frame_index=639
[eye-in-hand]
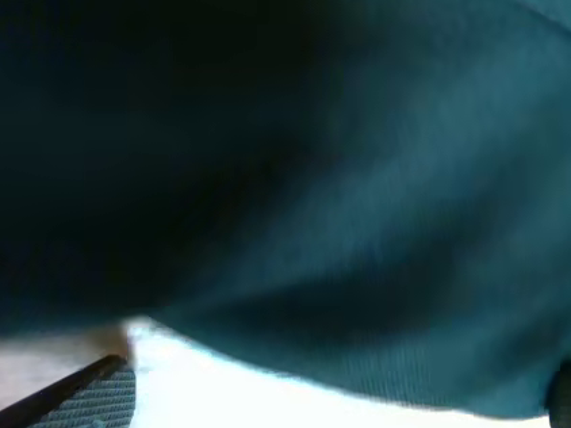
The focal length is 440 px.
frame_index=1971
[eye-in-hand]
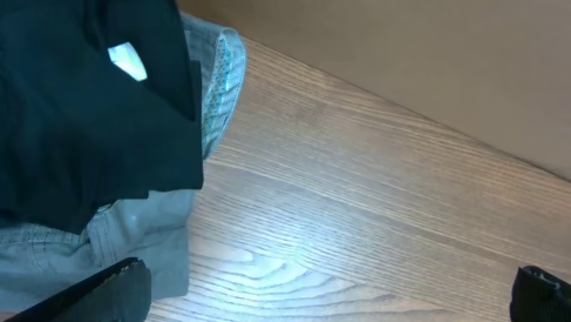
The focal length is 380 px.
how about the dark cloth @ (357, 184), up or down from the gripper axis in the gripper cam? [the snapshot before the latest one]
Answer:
up
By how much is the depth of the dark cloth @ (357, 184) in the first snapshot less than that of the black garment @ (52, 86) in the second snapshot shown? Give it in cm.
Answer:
19.5 cm
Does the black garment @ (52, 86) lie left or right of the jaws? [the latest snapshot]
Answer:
left
